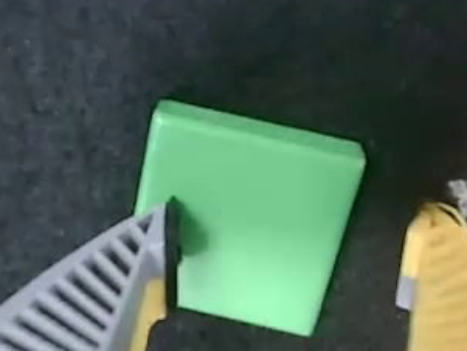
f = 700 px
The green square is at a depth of 11.2cm.
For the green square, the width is 3.4cm.
